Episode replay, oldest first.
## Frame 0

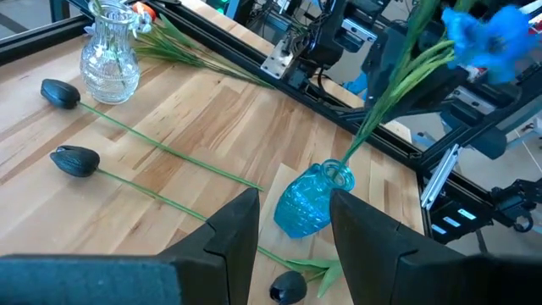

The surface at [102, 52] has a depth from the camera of 0.354 metres.
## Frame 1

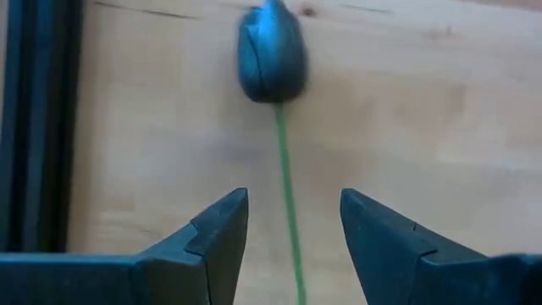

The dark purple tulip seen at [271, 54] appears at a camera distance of 0.141 metres.
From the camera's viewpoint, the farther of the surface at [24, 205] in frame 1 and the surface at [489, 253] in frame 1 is the surface at [489, 253] in frame 1.
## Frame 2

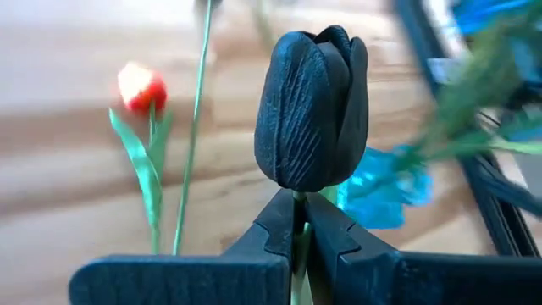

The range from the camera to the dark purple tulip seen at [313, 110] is 0.081 metres.
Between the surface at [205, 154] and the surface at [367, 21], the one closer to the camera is the surface at [205, 154].
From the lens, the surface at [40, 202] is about 0.213 metres away.
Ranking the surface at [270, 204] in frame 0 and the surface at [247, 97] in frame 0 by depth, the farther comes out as the surface at [247, 97] in frame 0.
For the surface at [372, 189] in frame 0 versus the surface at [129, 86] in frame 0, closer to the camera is the surface at [129, 86] in frame 0.
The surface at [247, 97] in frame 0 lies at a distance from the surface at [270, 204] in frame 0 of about 0.249 metres.
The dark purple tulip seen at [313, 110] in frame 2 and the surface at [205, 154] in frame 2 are 0.218 metres apart.
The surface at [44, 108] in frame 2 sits 0.231 metres from the camera.
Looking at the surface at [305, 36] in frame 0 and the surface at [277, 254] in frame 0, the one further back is the surface at [305, 36] in frame 0.
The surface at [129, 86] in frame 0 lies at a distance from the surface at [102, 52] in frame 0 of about 0.057 metres.
